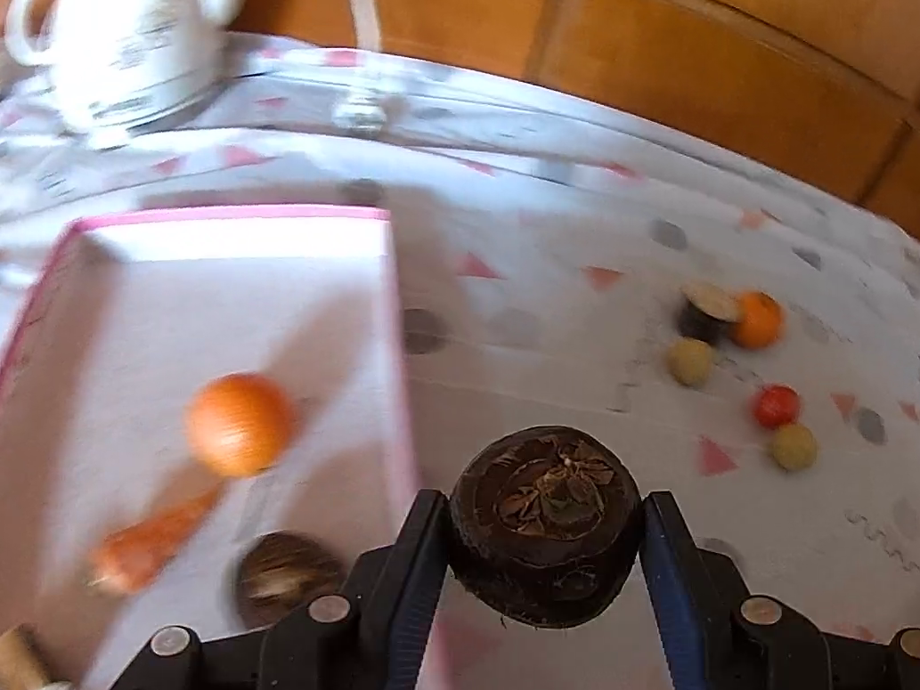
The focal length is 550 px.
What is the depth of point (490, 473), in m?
0.112
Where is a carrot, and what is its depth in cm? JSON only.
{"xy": [147, 539], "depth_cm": 14.7}
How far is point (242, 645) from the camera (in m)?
0.066
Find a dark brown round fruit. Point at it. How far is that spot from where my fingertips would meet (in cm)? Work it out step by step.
Where the fingertips would meet: at (541, 502), depth ~ 13.1 cm
Dark brown round fruit: at (545, 524), depth ~ 10.6 cm
Forward = object depth - fingertip depth = 10.6 - 13.1 = -2.5 cm
Right of the fingertips ~ 0.1 cm
Down from the fingertips ~ -0.2 cm
Distance = sqrt(forward**2 + right**2 + down**2) = sqrt((-2.5)**2 + 0.1**2 + (-0.2)**2) = 2.5 cm
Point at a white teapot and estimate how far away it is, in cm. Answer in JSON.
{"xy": [134, 30], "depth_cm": 25.4}
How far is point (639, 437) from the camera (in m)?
0.269
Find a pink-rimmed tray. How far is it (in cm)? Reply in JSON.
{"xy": [392, 311], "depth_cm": 23.4}
